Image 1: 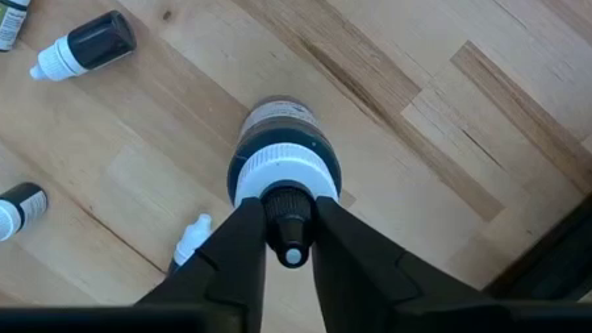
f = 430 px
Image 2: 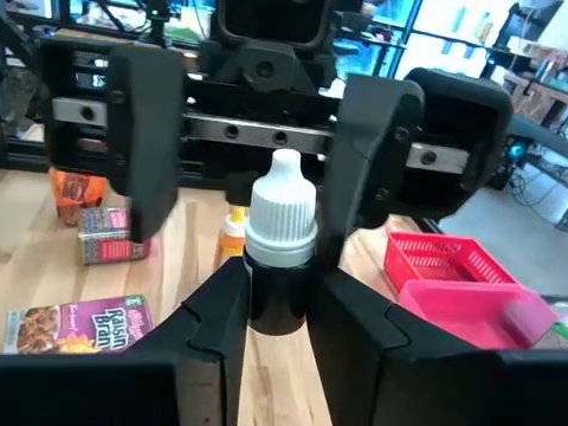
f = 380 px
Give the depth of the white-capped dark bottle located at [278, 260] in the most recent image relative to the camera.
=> 0.09 m.
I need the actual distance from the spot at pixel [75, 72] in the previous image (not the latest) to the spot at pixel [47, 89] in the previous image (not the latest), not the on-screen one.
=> 0.03 m.
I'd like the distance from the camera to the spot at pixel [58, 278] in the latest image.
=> 0.41 m.
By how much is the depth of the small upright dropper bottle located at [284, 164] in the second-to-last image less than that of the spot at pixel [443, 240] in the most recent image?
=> 0.49 m.
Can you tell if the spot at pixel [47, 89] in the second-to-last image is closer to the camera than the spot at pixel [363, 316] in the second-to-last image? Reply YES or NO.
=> NO.
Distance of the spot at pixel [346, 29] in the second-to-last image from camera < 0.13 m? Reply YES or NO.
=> NO.
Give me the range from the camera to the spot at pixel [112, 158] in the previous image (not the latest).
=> 0.20 m.
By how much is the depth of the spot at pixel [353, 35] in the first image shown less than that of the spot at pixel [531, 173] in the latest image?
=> 3.15 m.
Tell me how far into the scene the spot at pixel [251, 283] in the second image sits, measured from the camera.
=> 0.09 m.
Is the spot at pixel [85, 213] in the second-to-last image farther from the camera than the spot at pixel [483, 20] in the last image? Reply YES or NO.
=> NO.
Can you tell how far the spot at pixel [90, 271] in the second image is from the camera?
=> 0.44 m.
